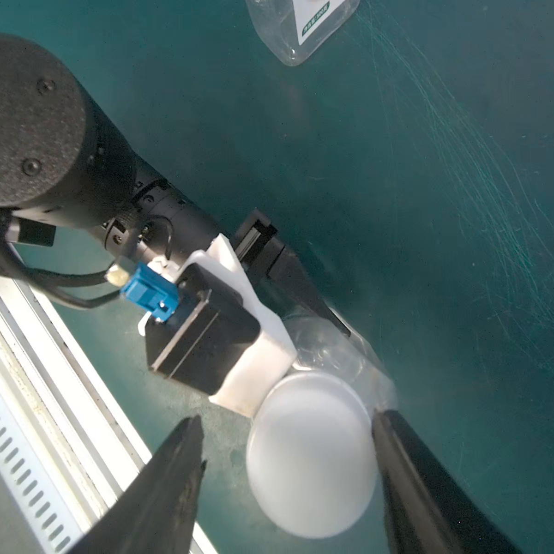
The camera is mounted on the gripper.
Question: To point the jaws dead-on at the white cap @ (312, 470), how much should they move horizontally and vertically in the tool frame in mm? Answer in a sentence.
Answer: To aim the arm at the white cap @ (312, 470), jog it 9 millimetres right and 8 millimetres down.

